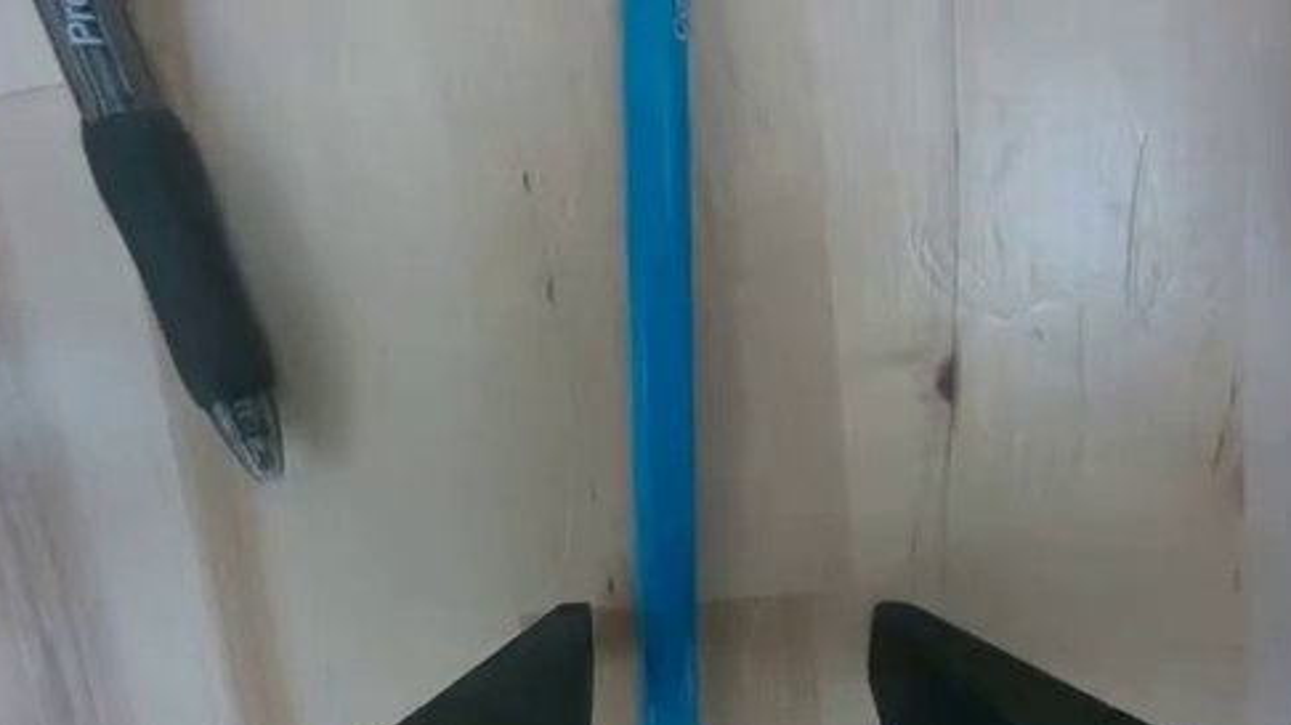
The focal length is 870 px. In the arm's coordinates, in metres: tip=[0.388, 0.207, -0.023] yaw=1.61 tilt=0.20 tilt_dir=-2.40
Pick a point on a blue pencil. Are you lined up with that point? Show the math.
Blue pencil: pixel (662, 673)
Spot straight below the gripper: (733, 631)
Offset right in the picture ~ -0.007 m
Offset up in the picture ~ 0.000 m
Picture right, in the arm's axes = (cos(yaw), sin(yaw)) = (cos(1.61), sin(1.61)) = (-0.039, 0.999)
Picture up, in the arm's axes = (-sin(yaw), cos(yaw)) = (-0.999, -0.039)
Move = offset right * picture right + offset up * picture up = -0.007 * (-0.039, 0.999) + 0.000 * (-0.999, -0.039) = (0.000, -0.007) m
New position = tip + move = (0.388, 0.207) + (0.000, -0.007) = (0.388, 0.200) m
Length of the move = sqrt(0.000**2 + (-0.007)**2) = 0.007 m
Lined up (within 0.02 m)? 0.007 < 0.02, so yes
